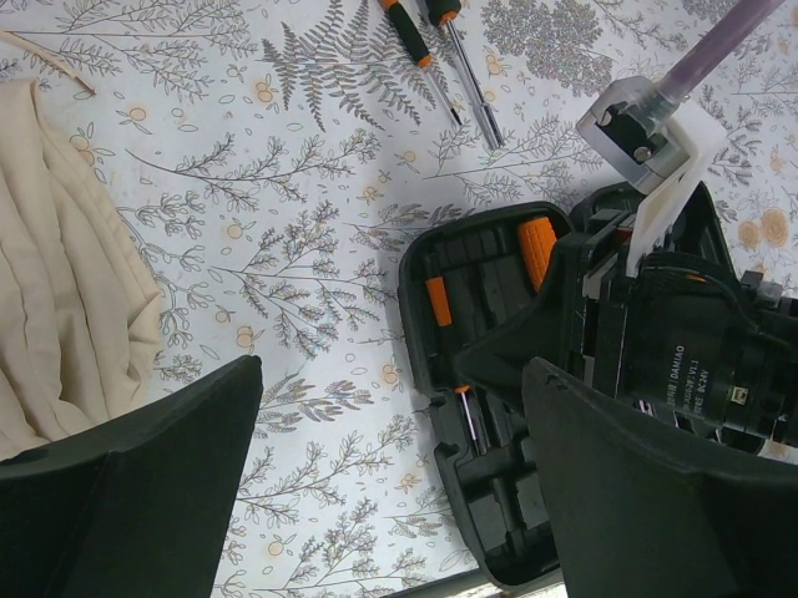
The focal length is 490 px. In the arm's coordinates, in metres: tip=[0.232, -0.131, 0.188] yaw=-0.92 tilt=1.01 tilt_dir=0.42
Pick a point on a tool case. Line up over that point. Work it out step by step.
Tool case: at (489, 474)
Going straight down, the gripper lands at: (300, 356)
Gap right in the picture ≈ 0.131 m
Gap up in the picture ≈ -0.082 m
Picture right, in the arm's axes = (cos(yaw), sin(yaw)) = (cos(-0.92), sin(-0.92)) = (0.606, -0.796)
Picture up, in the arm's axes = (-sin(yaw), cos(yaw)) = (0.796, 0.606)
Move = gap right * picture right + gap up * picture up = 0.131 * (0.606, -0.796) + (-0.082) * (0.796, 0.606) = (0.014, -0.154) m
Goal = tip + move = (0.232, -0.131) + (0.014, -0.154) = (0.246, -0.285) m
Distance to move = sqrt(0.014^2 + (-0.154)^2) = 0.155 m
Lined up already (within 0.02 m)? 0.155 >= 0.02, so no
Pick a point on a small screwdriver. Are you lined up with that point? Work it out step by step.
Small screwdriver: at (412, 37)
Going straight down, the gripper lands at: (300, 356)
Gap right in the picture ≈ 0.072 m
Gap up in the picture ≈ 0.228 m
Picture right, in the arm's axes = (cos(yaw), sin(yaw)) = (cos(-0.92), sin(-0.92)) = (0.606, -0.796)
Picture up, in the arm's axes = (-sin(yaw), cos(yaw)) = (0.796, 0.606)
Move = gap right * picture right + gap up * picture up = 0.072 * (0.606, -0.796) + 0.228 * (0.796, 0.606) = (0.225, 0.081) m
Goal = tip + move = (0.232, -0.131) + (0.225, 0.081) = (0.457, -0.050) m
Distance to move = sqrt(0.225^2 + 0.081^2) = 0.239 m
Lined up (within 0.02 m)? 0.239 >= 0.02, so no
